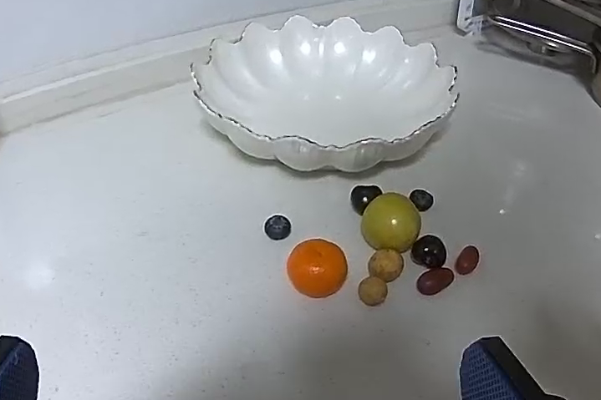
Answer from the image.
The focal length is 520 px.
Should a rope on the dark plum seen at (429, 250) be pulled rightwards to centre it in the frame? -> No.
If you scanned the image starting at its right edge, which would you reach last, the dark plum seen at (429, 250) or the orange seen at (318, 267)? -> The orange.
